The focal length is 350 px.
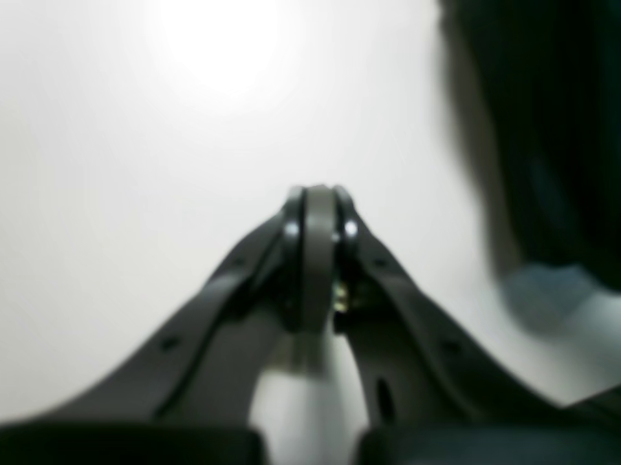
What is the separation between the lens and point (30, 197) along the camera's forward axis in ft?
0.365

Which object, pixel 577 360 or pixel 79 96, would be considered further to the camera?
pixel 577 360

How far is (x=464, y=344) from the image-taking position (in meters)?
0.063

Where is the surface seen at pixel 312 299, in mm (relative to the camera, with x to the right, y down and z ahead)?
(0, 19, 98)

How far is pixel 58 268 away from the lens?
0.114m

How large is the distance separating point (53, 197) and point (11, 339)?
0.048 metres

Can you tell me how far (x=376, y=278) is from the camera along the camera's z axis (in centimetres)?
8.0

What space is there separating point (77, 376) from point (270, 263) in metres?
0.084

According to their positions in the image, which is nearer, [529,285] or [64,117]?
[64,117]

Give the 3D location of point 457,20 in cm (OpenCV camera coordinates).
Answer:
(6.0, -8.6, 14.2)

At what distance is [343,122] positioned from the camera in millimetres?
134

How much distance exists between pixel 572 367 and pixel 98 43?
23.1 cm

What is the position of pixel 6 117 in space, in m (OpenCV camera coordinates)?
(-0.094, -0.036, 0.108)

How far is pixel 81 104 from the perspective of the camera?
11.3 cm

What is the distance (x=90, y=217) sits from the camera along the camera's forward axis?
0.115m

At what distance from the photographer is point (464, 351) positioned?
61mm

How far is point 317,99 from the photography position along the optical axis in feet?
0.429

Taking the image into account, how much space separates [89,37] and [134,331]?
3.84 inches

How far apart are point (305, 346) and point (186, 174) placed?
76 millimetres

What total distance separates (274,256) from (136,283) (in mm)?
59
